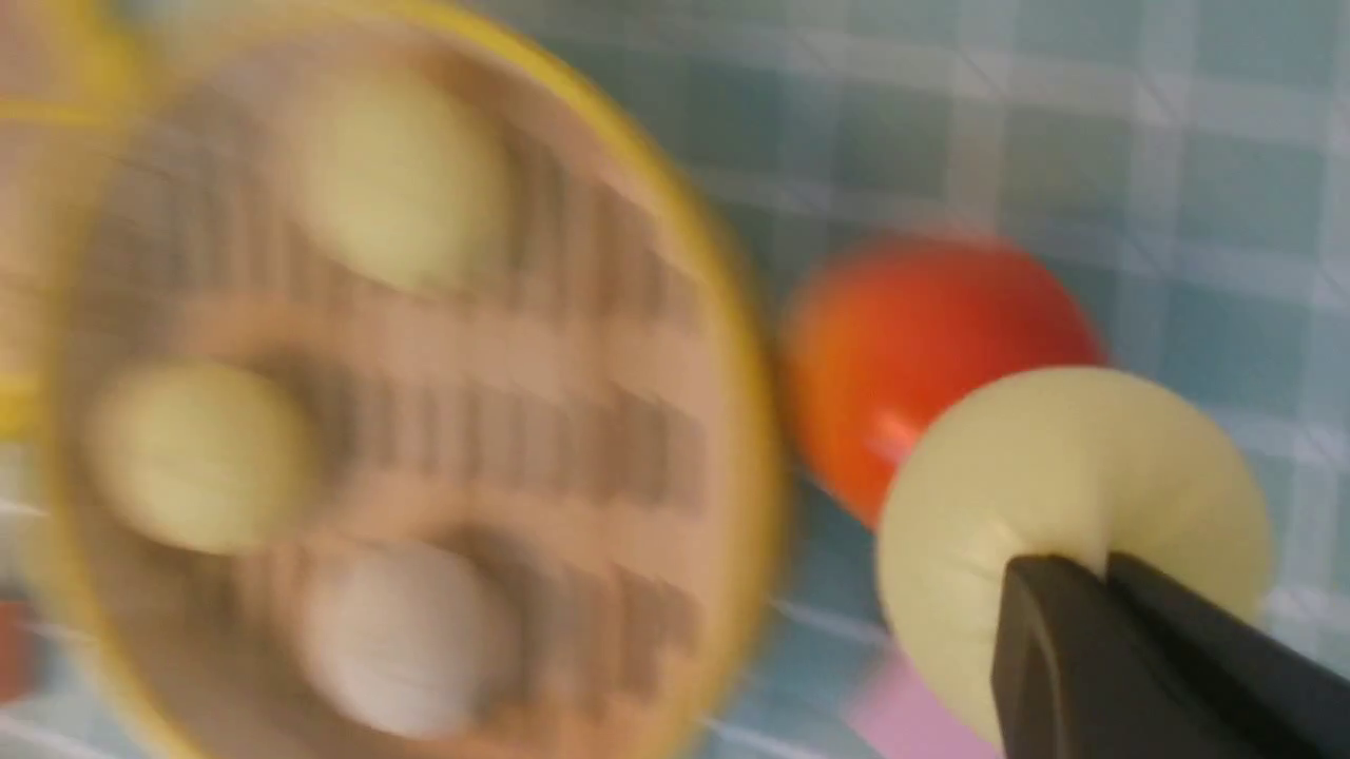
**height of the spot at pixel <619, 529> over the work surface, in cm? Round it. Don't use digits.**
Three centimetres

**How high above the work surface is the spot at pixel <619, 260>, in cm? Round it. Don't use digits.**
Three centimetres

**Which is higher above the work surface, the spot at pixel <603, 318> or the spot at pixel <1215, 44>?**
The spot at pixel <603, 318>

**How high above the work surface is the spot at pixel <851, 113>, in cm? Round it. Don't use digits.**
Zero centimetres

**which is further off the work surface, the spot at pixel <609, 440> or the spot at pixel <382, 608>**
The spot at pixel <382, 608>

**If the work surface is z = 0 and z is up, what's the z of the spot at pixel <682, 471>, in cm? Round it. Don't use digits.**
Three centimetres

